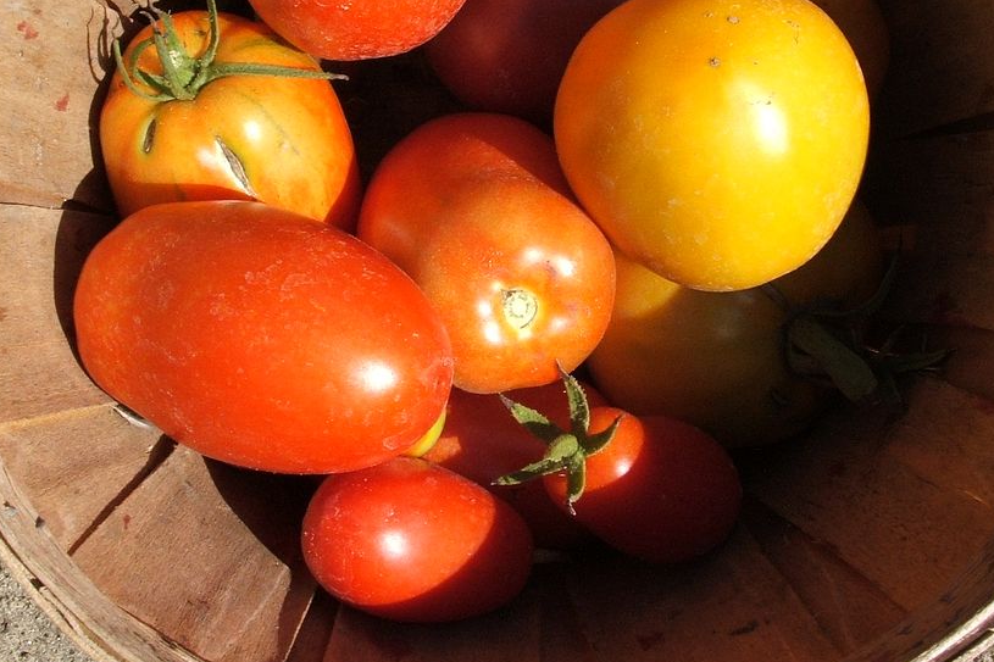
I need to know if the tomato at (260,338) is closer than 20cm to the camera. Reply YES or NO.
NO
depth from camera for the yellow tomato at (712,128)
46.1cm
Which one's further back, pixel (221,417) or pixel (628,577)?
pixel (628,577)
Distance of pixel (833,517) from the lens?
51.0cm
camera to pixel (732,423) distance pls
53.5cm
